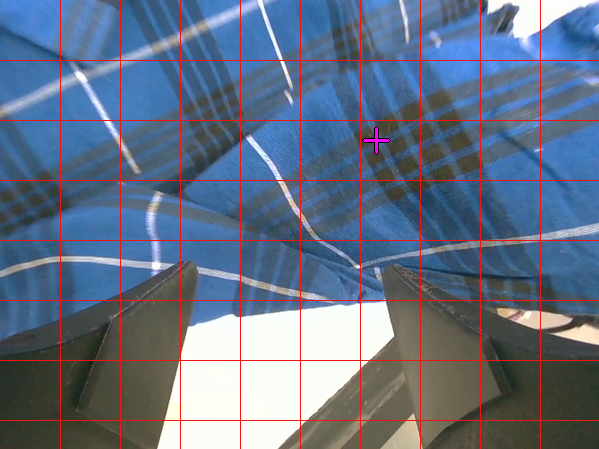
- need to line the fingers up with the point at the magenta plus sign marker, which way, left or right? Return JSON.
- {"value": "right"}
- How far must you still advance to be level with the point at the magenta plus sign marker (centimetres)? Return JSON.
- {"value_cm": 5.1}
